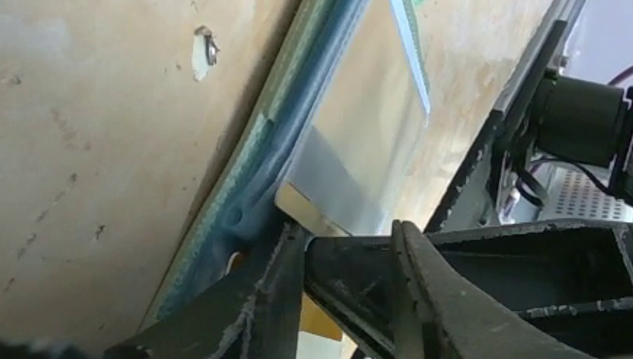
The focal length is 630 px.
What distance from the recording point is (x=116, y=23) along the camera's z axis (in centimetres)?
9.0

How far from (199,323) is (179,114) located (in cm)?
3.9

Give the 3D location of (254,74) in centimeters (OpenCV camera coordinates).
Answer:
(-1.2, -2.1, 12.7)

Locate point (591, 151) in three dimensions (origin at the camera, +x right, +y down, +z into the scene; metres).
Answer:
(0.197, -0.020, 0.440)

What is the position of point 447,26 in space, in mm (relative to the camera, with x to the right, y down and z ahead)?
(52, -60, 241)

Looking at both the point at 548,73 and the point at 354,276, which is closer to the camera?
the point at 354,276

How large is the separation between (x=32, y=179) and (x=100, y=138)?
1.2 centimetres

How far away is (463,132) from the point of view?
1.054ft

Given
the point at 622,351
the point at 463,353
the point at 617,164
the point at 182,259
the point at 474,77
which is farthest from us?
the point at 617,164

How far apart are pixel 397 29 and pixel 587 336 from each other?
0.095 m

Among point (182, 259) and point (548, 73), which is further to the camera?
point (548, 73)

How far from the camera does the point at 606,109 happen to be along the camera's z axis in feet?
1.416

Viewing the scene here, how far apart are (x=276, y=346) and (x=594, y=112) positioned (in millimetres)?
396

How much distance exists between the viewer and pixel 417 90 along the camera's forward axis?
0.697 feet

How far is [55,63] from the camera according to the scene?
83 millimetres

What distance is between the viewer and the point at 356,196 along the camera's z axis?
0.187 metres

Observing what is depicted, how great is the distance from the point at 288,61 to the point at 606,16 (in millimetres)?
699

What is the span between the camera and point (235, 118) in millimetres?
126

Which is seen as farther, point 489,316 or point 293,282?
point 293,282

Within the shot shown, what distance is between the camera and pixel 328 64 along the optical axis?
14.2 cm

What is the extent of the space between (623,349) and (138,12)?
0.132 meters

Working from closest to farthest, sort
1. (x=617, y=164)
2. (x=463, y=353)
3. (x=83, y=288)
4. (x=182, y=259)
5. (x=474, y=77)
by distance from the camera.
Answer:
(x=463, y=353) → (x=83, y=288) → (x=182, y=259) → (x=474, y=77) → (x=617, y=164)

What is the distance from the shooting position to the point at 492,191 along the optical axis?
0.416 meters
